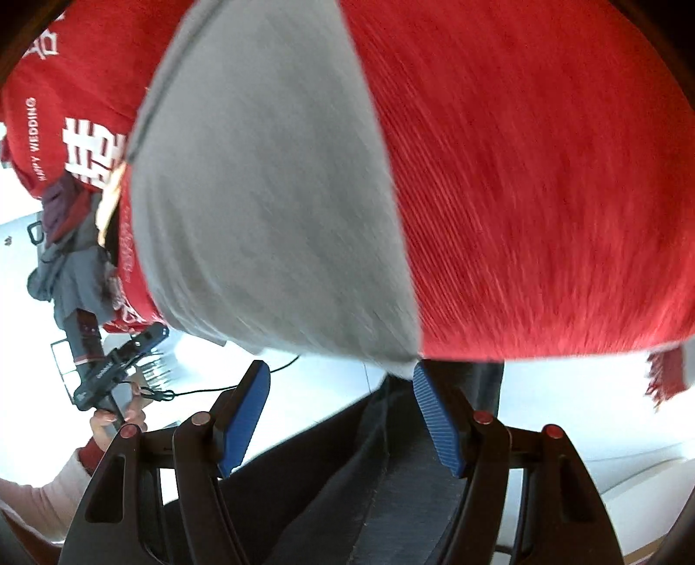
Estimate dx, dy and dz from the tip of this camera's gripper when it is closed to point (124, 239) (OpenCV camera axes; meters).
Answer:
(-0.589, -0.188, 0.412)

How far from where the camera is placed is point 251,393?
0.091 meters

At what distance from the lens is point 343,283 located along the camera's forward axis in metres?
0.114

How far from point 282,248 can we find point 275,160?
0.136 feet

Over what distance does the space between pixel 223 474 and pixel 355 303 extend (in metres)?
0.085

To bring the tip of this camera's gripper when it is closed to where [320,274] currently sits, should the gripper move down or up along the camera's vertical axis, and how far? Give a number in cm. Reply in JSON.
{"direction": "up", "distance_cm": 4.6}

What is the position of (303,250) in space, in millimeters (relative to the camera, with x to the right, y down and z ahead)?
(-16, -20, 116)

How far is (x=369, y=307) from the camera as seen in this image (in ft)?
0.372

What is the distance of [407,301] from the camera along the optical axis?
0.347 feet

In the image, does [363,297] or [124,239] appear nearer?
[363,297]

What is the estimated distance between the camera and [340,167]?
9.1 cm

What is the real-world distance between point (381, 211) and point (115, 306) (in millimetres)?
1084

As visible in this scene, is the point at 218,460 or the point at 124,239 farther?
the point at 124,239

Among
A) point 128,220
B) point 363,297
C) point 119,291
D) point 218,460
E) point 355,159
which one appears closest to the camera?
point 218,460

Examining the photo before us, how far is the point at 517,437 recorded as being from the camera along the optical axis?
6.5cm

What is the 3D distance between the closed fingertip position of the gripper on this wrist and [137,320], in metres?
1.117

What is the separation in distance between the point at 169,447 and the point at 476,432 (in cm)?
9.6

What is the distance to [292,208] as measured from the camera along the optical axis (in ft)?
0.360

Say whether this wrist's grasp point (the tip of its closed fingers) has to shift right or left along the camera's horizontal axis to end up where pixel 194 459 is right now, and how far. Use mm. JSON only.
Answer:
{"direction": "left", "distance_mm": 40}

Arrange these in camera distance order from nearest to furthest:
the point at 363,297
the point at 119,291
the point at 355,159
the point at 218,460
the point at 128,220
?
the point at 218,460, the point at 355,159, the point at 363,297, the point at 128,220, the point at 119,291

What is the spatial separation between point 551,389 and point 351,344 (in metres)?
0.658

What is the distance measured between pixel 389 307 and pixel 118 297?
1.054 m

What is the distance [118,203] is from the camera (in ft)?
1.981

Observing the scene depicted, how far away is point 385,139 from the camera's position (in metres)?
0.079

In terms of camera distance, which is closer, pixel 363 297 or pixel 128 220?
pixel 363 297

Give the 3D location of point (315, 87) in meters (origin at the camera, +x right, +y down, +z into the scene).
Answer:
(-0.010, -0.081, 0.081)

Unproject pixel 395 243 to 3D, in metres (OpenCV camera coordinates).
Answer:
(0.020, -0.019, 0.096)
